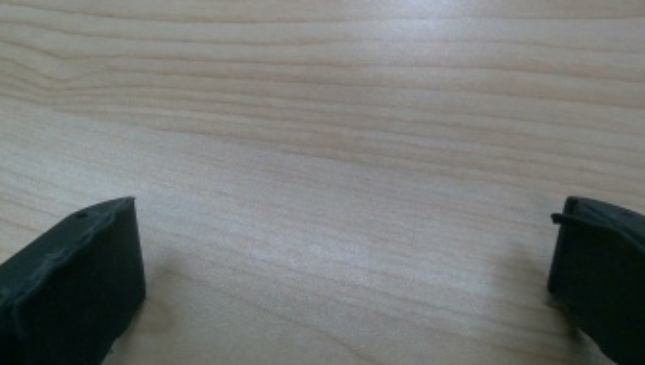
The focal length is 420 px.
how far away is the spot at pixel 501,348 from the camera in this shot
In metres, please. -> It's 0.091 metres away.
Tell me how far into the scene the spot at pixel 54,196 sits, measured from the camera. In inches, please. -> Looks like 4.1 inches.
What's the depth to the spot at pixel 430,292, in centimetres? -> 9.6 centimetres or so.
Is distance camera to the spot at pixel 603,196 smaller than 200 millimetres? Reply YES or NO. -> YES
